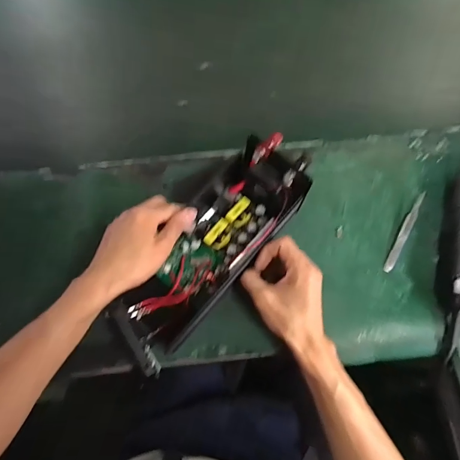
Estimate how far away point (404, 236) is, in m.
0.46
